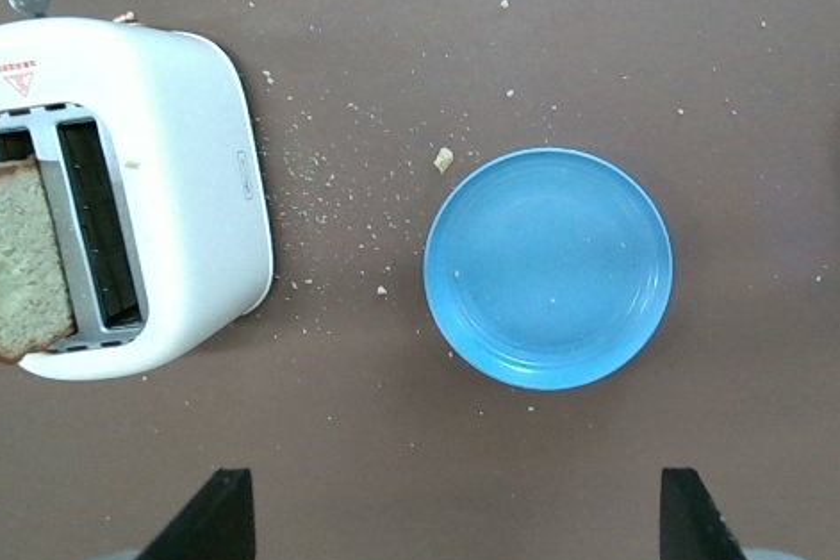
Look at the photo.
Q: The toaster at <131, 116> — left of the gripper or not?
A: Yes
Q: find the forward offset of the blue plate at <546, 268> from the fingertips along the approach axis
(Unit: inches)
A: 15.9 in
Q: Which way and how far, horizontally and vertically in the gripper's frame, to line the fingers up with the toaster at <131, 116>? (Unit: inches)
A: Left by 8.2 in and up by 4.0 in
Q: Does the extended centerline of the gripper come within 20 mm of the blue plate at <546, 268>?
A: No
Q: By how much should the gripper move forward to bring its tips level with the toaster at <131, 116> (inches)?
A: 9.7 in
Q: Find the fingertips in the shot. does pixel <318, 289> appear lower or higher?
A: Higher
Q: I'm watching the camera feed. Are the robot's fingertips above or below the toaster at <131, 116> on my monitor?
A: Below
